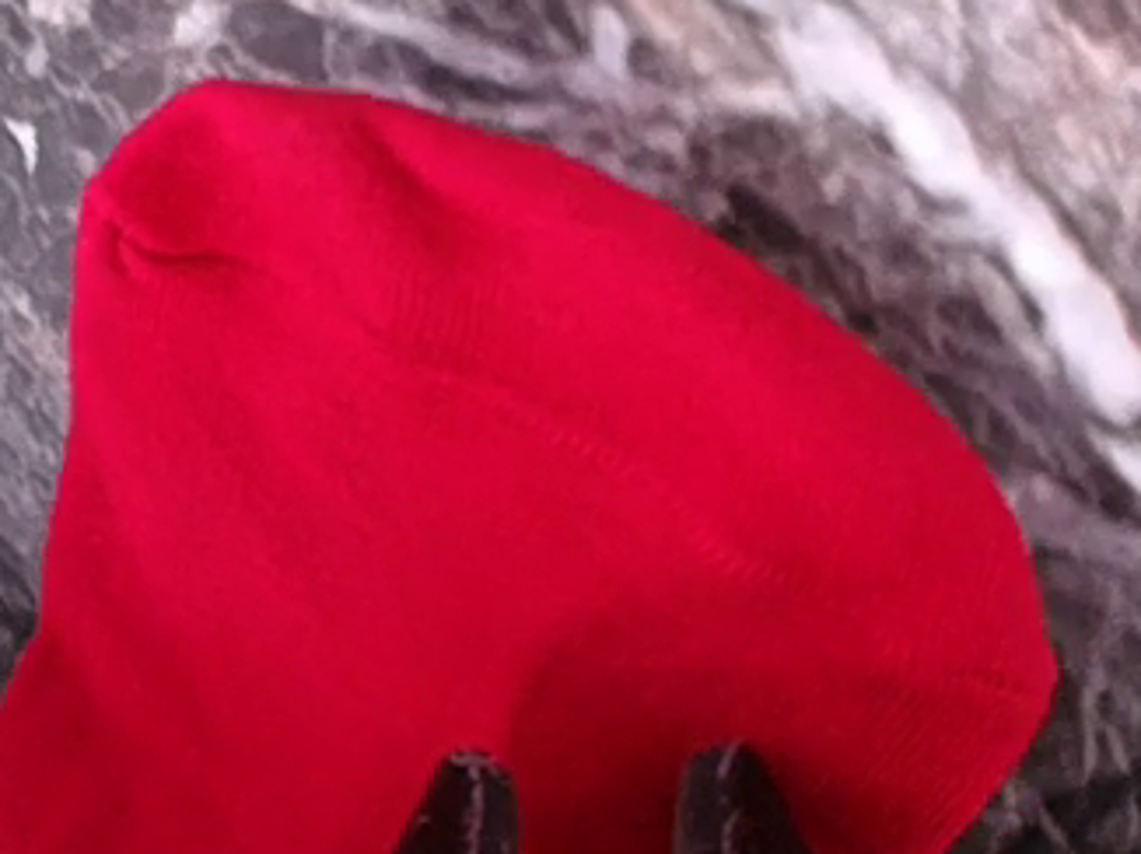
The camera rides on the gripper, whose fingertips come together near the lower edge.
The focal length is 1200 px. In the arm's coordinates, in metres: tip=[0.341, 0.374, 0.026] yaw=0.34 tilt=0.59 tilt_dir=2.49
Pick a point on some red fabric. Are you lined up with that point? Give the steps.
Red fabric: pixel (456, 456)
Going straight down, the gripper lands at: (646, 767)
Error right in the picture ≈ -0.016 m
Error up in the picture ≈ 0.024 m
Picture right, in the arm's axes = (cos(yaw), sin(yaw)) = (cos(0.34), sin(0.34)) = (0.943, 0.333)
Picture up, in the arm's axes = (-sin(yaw), cos(yaw)) = (-0.333, 0.943)
Move = error right × picture right + error up × picture up = -0.016 × (0.943, 0.333) + 0.024 × (-0.333, 0.943) = (-0.023, 0.017) m
Goal = tip + move = (0.341, 0.374) + (-0.023, 0.017) = (0.318, 0.391) m
Length of the move = √((-0.023)² + 0.017²) = 0.029 m
Lined up (within 0.02 m)? 0.029 ≥ 0.02, so no
